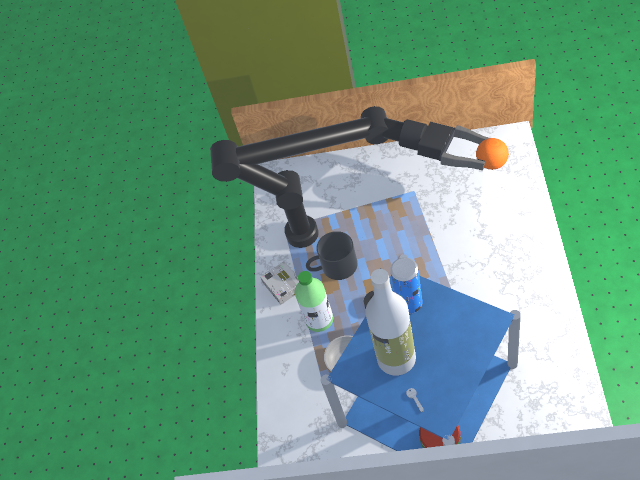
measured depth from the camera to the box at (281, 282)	1.99 meters
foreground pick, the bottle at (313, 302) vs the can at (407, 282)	the can
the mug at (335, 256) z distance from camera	2.04 meters
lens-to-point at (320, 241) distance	1.98 meters
